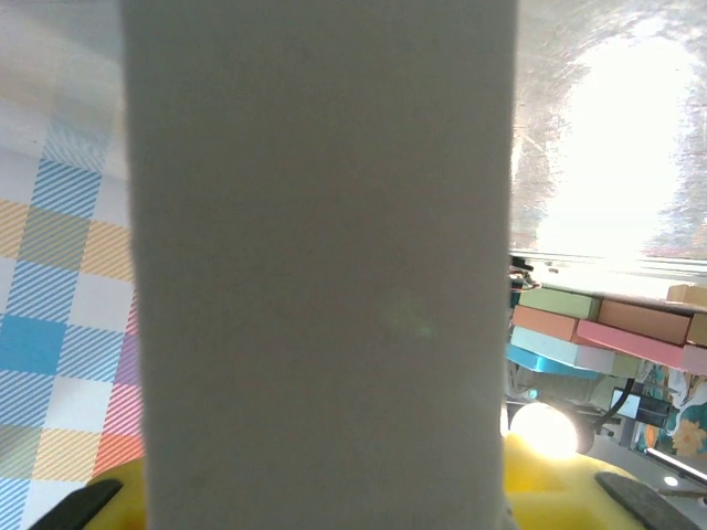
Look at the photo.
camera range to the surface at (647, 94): 3.5 inches.
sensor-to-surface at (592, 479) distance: 2.4 inches.
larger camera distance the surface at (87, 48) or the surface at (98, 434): The surface at (98, 434).
